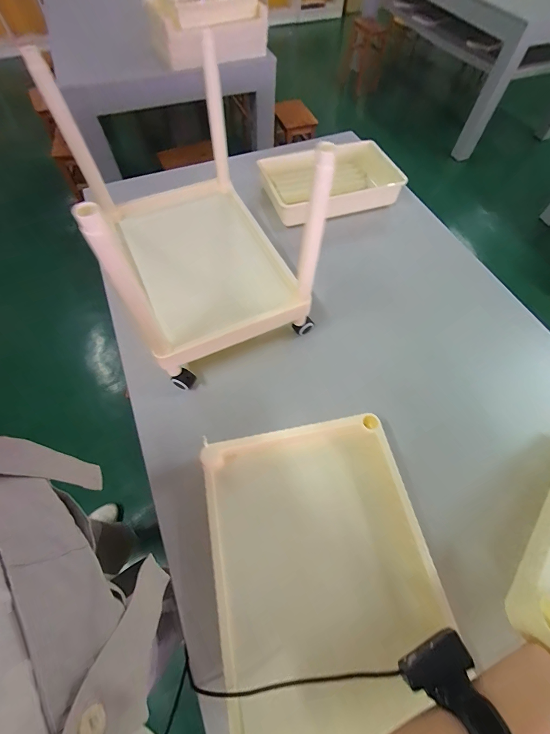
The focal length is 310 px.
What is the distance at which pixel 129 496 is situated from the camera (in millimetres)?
1246

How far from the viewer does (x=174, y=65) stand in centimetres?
136.5

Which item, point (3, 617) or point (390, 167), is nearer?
point (3, 617)

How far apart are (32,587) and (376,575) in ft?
1.485

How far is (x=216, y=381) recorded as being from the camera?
27.70 inches

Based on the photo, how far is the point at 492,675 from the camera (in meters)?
0.318

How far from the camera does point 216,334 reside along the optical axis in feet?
1.946

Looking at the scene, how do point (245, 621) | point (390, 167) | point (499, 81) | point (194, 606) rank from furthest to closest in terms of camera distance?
point (499, 81) > point (390, 167) > point (194, 606) > point (245, 621)

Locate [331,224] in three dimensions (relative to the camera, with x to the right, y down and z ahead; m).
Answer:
(0.174, -0.438, 0.957)

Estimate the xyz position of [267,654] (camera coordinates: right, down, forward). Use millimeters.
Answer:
(-10, 425, 461)

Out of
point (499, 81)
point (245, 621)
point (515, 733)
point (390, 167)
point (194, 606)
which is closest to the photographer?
point (515, 733)

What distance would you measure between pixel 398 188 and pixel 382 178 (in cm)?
15.2

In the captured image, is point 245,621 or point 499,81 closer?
point 245,621

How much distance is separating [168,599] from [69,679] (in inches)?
18.70

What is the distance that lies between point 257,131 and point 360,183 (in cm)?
110.1

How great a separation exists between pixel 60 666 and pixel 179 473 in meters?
0.433

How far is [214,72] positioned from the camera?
627 millimetres

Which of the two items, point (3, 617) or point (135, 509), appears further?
point (135, 509)

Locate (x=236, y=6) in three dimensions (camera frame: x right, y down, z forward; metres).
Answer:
(-0.167, -1.553, 1.345)

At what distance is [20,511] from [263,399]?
530 millimetres

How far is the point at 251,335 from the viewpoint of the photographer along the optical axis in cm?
63.8

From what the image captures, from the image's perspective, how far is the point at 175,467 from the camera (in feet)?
2.041

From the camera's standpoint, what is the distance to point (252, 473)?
0.555m
